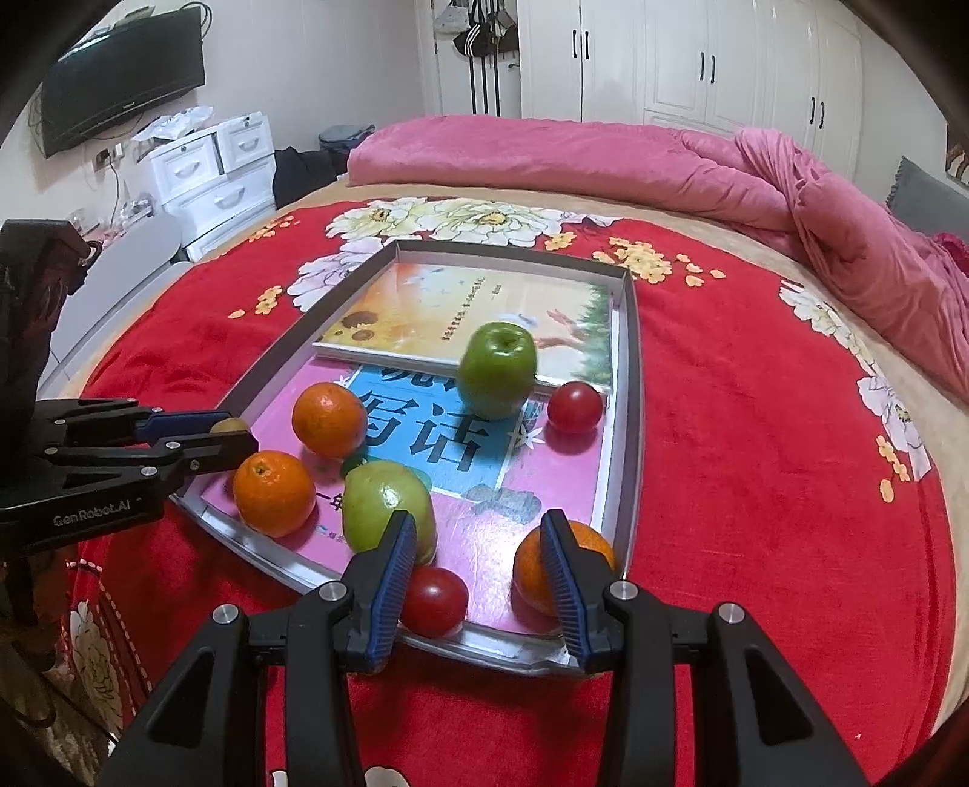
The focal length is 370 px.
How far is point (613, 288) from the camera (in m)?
0.288
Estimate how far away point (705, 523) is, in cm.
15.6
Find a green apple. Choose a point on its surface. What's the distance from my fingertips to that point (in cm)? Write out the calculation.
Where the fingertips would meet: at (483, 525), depth: about 12.9 cm
Green apple: at (498, 368), depth: about 16.6 cm
Forward = object depth - fingertip depth = 16.6 - 12.9 = 3.7 cm
Right of the fingertips: about 0.7 cm
Down from the fingertips: about -6.1 cm
Total distance = sqrt(forward^2 + right^2 + down^2) = sqrt(3.7^2 + 0.7^2 + (-6.1)^2) = 7.2 cm
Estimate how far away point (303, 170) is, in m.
1.189
